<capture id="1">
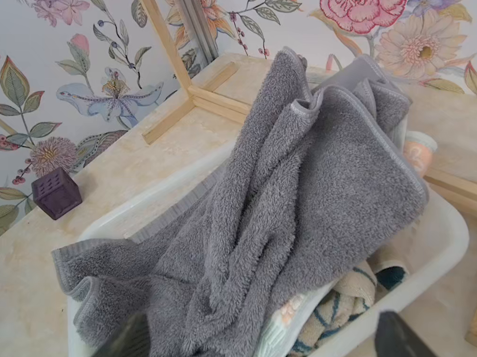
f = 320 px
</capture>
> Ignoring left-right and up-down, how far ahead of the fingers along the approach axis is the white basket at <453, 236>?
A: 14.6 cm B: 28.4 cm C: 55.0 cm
A
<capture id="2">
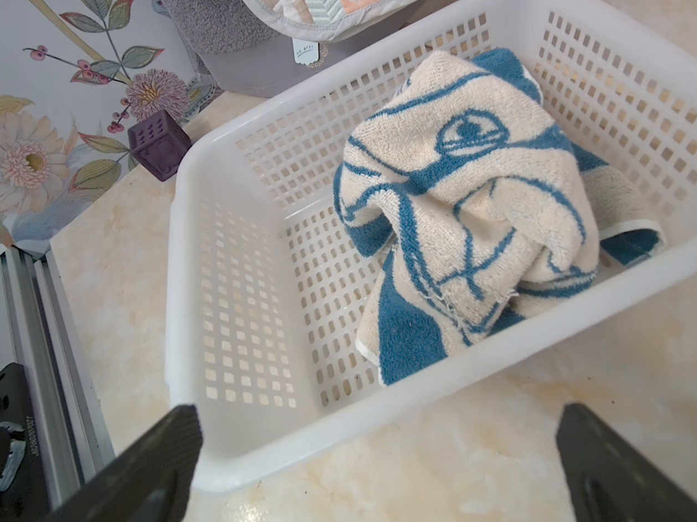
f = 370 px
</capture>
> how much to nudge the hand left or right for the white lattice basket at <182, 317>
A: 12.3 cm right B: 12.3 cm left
B
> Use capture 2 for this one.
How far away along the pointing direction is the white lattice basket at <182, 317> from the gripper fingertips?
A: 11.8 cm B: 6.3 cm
A
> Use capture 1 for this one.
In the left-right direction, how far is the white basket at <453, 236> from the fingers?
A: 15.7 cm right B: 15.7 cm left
A
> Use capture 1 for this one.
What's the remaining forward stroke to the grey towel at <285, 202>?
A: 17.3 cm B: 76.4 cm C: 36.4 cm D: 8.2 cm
A
